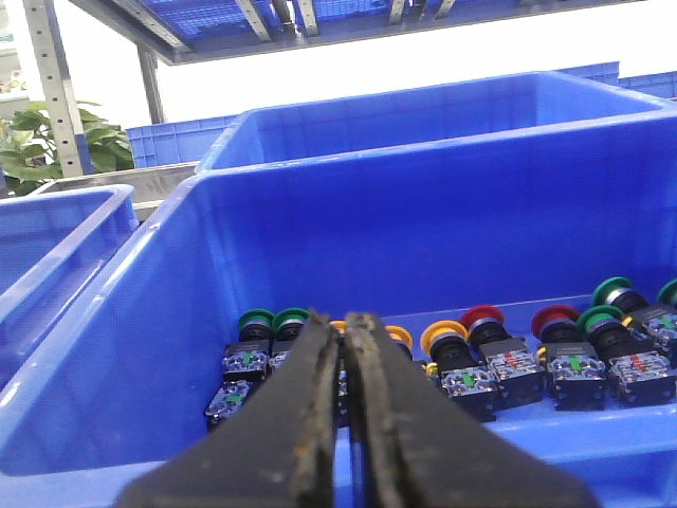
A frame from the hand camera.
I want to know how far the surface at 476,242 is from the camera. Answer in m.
roughly 0.458 m
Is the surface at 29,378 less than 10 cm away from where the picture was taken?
no
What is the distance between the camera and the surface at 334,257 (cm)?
roughly 46.1 cm
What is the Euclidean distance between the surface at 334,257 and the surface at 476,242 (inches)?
roughly 4.9 in
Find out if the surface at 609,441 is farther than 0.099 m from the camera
yes
